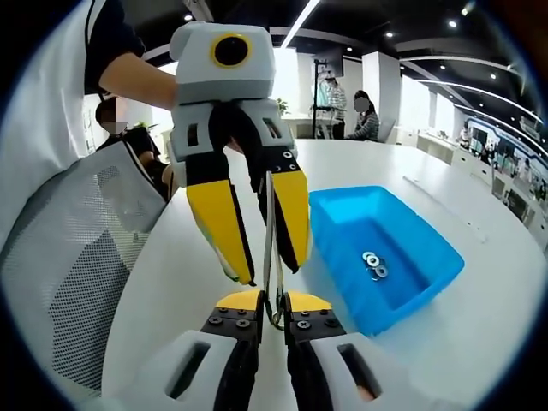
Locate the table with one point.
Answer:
(485, 338)

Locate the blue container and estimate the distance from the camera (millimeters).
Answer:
(415, 243), 163 millimeters

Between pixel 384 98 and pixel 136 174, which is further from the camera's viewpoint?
pixel 384 98

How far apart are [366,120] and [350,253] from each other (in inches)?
87.02

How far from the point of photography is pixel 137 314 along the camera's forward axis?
11.7cm

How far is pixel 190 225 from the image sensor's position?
9.66 inches

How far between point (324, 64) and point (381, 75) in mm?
2501

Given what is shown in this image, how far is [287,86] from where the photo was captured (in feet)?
10.780

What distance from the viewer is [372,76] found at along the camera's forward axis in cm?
274.1

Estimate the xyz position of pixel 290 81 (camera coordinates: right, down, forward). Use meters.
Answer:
(0.330, -2.806, 3.245)

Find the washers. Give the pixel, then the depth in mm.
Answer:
(375, 264), 167 mm

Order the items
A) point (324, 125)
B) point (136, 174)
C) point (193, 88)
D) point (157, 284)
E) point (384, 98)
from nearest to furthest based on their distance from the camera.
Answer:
point (193, 88)
point (157, 284)
point (136, 174)
point (324, 125)
point (384, 98)

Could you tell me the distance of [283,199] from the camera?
3.64 inches

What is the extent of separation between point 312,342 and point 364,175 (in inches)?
16.43

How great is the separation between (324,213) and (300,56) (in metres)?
4.464

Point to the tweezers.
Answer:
(271, 230)

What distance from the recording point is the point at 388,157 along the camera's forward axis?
0.554 m

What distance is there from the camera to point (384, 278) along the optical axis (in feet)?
0.510

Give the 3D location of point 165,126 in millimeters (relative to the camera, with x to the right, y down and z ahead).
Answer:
(-2542, -1928, 3301)

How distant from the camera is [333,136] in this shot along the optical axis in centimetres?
224.8

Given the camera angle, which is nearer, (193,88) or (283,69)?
(193,88)
